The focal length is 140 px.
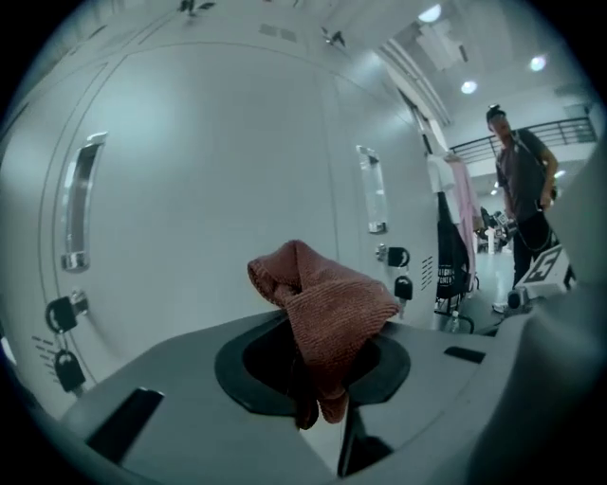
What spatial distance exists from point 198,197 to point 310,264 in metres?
0.089

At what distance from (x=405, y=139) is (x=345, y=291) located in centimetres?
33.5

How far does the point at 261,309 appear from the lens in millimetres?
98

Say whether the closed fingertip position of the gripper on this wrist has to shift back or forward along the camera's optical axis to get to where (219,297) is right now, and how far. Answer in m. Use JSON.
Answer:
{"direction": "back", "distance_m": 0.024}

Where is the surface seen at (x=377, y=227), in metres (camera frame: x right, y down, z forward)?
(0.086, -0.016, 0.158)

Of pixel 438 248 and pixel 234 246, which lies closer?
pixel 234 246

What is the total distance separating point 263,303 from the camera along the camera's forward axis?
0.099m

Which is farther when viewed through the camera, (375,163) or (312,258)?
(375,163)

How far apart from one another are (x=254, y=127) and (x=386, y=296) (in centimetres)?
15.2

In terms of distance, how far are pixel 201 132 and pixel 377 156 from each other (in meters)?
0.201

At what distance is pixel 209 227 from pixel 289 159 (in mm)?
82

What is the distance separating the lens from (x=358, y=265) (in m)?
0.143

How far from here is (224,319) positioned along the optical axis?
0.283 ft

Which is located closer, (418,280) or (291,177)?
(291,177)

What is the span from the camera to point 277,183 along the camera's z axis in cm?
10.5

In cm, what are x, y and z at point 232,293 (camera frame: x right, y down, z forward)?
(-5.0, 3.6, 9.0)

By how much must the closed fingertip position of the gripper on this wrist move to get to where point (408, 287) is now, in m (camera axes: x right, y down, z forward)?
(0.101, -0.004, 0.018)

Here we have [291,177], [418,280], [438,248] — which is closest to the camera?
[291,177]

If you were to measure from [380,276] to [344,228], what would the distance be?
0.269 feet

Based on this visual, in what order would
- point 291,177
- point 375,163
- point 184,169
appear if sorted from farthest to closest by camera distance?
point 375,163, point 291,177, point 184,169

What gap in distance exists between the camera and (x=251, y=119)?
0.094 m

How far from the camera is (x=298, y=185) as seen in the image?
0.113 meters

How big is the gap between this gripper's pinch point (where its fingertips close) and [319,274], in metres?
0.038

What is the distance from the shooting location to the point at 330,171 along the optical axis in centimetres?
12.8

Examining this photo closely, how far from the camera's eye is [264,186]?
0.331 feet

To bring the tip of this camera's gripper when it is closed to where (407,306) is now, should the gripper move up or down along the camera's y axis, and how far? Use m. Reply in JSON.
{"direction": "down", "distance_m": 0.058}

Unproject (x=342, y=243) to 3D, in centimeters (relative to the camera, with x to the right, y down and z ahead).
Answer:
(3.6, 0.3, 13.3)
